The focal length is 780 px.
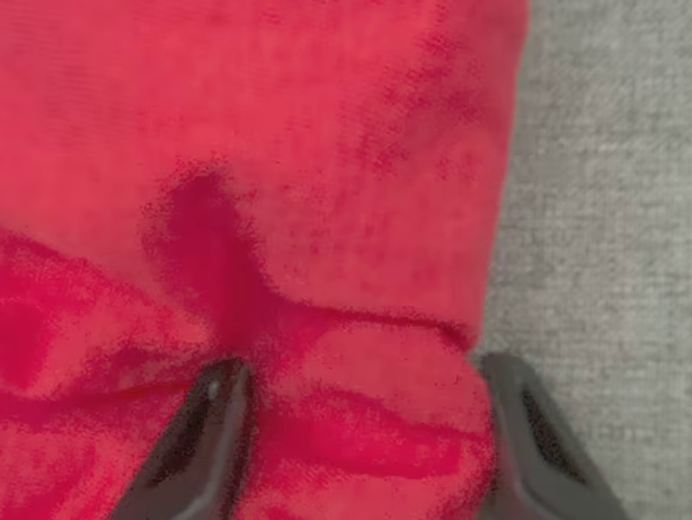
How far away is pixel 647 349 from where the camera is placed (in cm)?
9.5

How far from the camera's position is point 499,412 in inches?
3.55

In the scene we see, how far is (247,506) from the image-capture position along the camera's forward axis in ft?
0.312

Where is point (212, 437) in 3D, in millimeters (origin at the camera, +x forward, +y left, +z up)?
(91, 16, -21)

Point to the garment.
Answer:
(35, 146)

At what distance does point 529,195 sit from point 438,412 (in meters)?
0.032

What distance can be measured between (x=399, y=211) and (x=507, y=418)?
0.028 m

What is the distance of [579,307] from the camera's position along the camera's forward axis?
98 millimetres

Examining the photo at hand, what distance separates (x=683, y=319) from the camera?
0.310 ft

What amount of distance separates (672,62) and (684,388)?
0.044 metres

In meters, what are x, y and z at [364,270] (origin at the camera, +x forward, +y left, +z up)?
(0.095, -0.002, -0.001)

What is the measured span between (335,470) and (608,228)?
0.153 ft

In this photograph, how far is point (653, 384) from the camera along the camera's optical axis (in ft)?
0.305

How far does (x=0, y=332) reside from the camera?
10.8cm

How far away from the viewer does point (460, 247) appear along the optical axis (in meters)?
0.096
